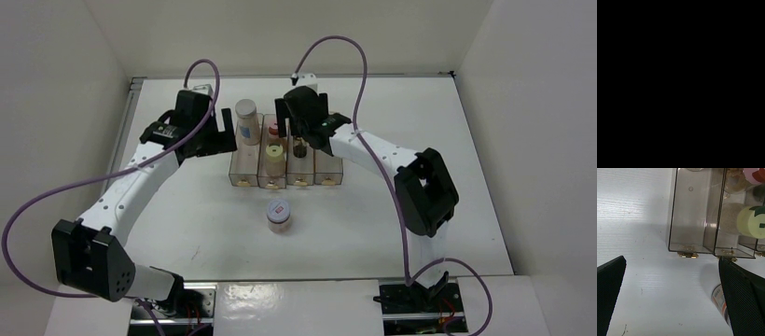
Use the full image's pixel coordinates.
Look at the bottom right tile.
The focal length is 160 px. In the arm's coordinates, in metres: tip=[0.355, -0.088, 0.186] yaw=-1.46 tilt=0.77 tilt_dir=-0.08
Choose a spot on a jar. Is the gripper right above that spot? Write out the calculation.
Jar: pixel (720, 297)
Where the gripper would land: (659, 237)
Gap right in the picture ≈ 0.119 m
Gap up in the picture ≈ -0.121 m
Picture right, in the arm's axes = (cos(yaw), sin(yaw)) = (cos(-1.46), sin(-1.46)) = (0.111, -0.994)
Picture up, in the arm's axes = (-sin(yaw), cos(yaw)) = (0.994, 0.111)
Move = gap right × picture right + gap up × picture up = 0.119 × (0.111, -0.994) + (-0.121) × (0.994, 0.111) = (-0.107, -0.132) m
Goal = tip + move = (0.355, -0.088) + (-0.107, -0.132) = (0.248, -0.220) m
Distance to move = √((-0.107)² + (-0.132)²) = 0.170 m
Lined up (within 0.02 m)? 0.170 ≥ 0.02, so no
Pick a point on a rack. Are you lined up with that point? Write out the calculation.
Rack: pixel (687, 222)
Where the gripper would land: (659, 237)
Gap right in the picture ≈ 0.058 m
Gap up in the picture ≈ 0.030 m
Picture right, in the arm's axes = (cos(yaw), sin(yaw)) = (cos(-1.46), sin(-1.46)) = (0.111, -0.994)
Picture up, in the arm's axes = (-sin(yaw), cos(yaw)) = (0.994, 0.111)
Move = gap right × picture right + gap up × picture up = 0.058 × (0.111, -0.994) + 0.030 × (0.994, 0.111) = (0.036, -0.054) m
Goal = tip + move = (0.355, -0.088) + (0.036, -0.054) = (0.391, -0.142) m
Distance to move = √(0.036² + (-0.054)²) = 0.065 m
Lined up (within 0.02 m)? 0.065 ≥ 0.02, so no
